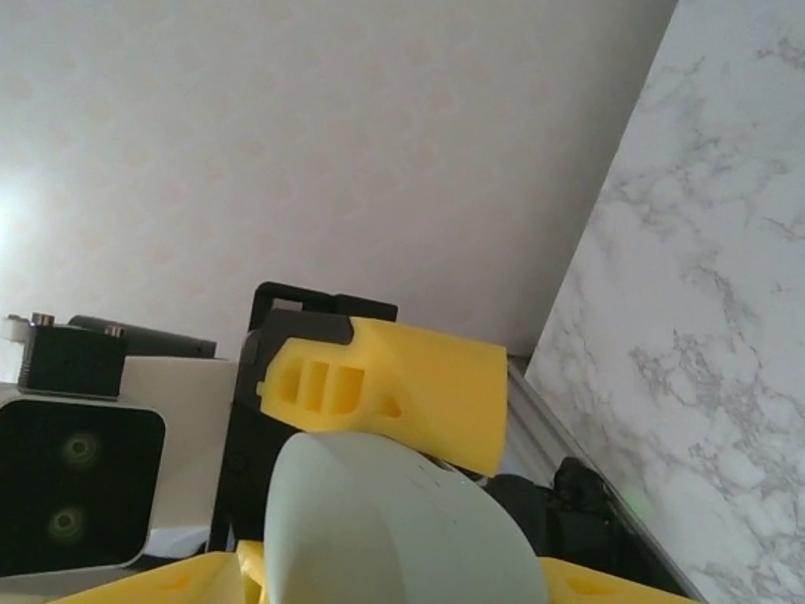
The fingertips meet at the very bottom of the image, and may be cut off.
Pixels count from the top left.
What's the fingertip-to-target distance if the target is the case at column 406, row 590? The case at column 406, row 590 is 2.8 cm away.
